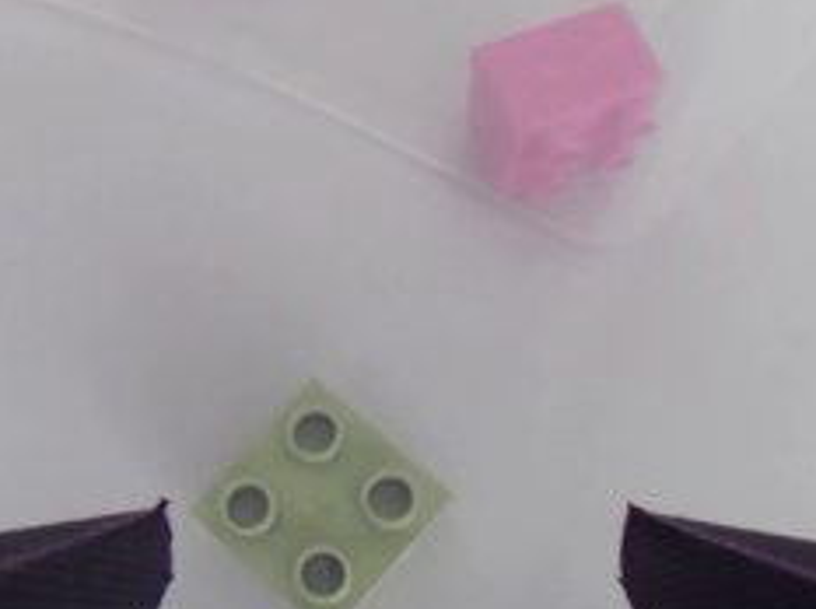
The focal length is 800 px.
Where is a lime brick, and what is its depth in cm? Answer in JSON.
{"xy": [327, 505], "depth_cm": 12.5}
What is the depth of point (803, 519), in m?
0.143
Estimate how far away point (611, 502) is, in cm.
14.4
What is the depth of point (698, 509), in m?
0.144
